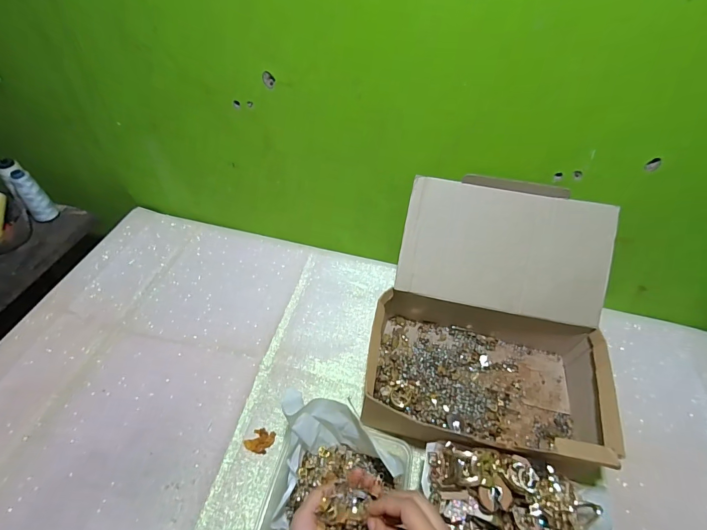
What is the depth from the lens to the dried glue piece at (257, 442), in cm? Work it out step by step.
Edge pixels: (267, 430), (250, 451)
True size across the view ≈ 4.0 cm
Size in the image = sqrt((267 - 250)^2 + (451 - 430)^2) = 27 px
Focal length ≈ 370 px
Distance = focal length * true size / size in the image = 370 * 4.0 / 27 = 54.8 cm
